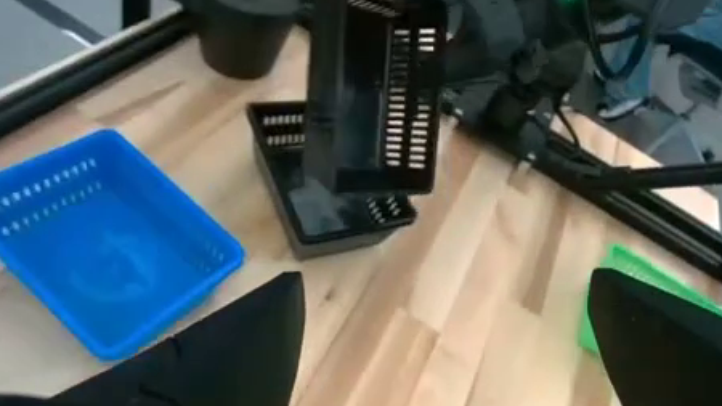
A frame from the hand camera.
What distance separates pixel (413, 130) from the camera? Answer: Around 15.2 in.
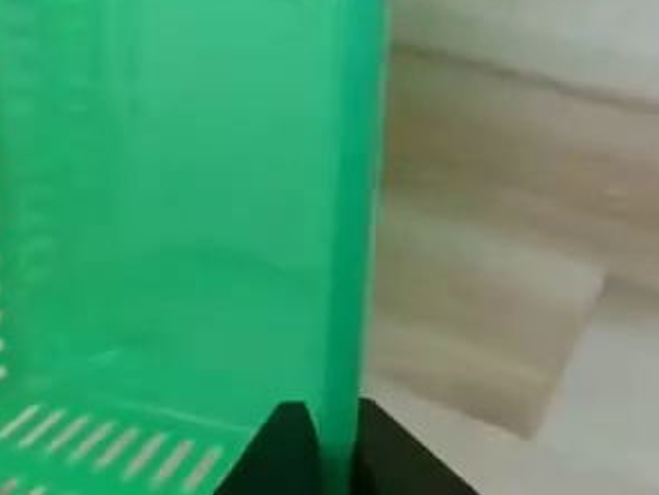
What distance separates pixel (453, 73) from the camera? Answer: Around 7.0 in.
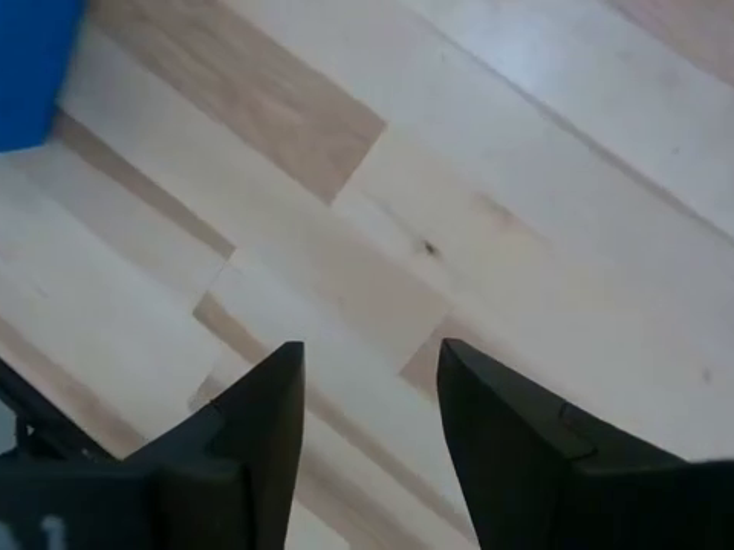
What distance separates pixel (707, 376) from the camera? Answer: Around 9.0 in.
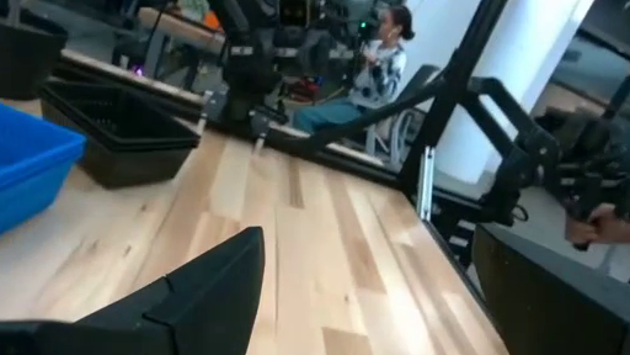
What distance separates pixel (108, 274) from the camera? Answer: Around 12.8 in.
